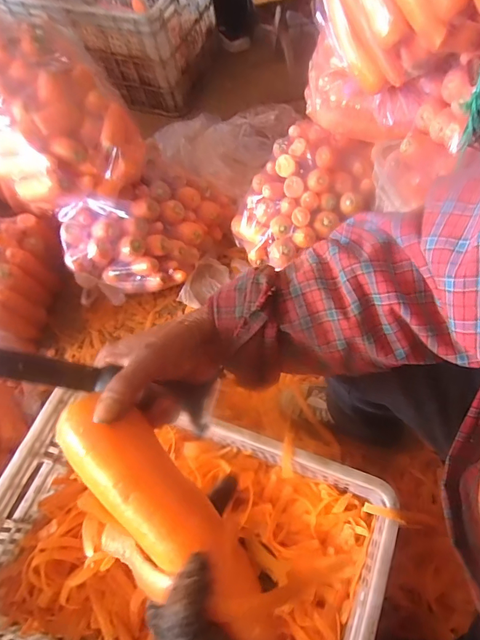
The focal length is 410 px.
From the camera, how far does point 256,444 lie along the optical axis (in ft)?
1.756

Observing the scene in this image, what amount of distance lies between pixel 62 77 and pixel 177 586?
33.42 inches

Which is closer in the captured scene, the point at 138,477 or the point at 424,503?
the point at 138,477

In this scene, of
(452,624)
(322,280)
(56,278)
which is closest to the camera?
(322,280)

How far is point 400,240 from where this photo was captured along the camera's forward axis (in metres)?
0.302

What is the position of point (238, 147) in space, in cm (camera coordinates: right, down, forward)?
(0.8, -44.6, 111.3)

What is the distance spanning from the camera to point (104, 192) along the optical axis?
85.3 cm

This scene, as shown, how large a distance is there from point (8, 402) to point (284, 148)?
2.431 feet

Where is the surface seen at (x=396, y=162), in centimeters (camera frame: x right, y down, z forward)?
(26.5, -25.9, 66.7)

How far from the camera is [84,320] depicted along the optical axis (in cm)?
99.1

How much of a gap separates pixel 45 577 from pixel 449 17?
89.0 cm

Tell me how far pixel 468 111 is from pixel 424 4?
0.146m

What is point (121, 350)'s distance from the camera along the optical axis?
0.326 metres

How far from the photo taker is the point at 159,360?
306mm

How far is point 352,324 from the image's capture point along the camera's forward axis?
310 mm

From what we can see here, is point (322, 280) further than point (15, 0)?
No

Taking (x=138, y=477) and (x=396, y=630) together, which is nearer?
(x=138, y=477)

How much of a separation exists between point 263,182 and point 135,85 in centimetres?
66.0

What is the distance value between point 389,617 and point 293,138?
905 mm

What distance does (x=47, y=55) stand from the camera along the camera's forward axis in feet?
2.627

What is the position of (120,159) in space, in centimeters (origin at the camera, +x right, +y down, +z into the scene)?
(-21.4, -29.6, 82.5)

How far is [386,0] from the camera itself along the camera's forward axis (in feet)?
1.709

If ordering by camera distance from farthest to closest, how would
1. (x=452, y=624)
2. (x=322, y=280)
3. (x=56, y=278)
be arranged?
(x=56, y=278) → (x=452, y=624) → (x=322, y=280)
